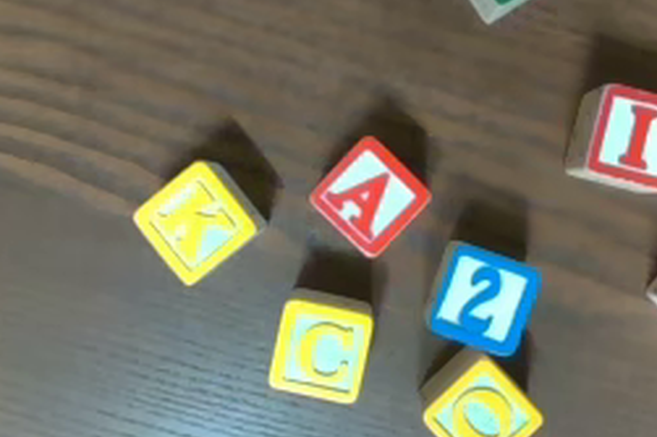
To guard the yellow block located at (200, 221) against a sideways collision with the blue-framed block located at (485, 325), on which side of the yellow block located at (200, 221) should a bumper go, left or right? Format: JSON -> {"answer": "right"}
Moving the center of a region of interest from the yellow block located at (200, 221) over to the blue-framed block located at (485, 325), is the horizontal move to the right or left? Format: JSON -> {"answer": "right"}
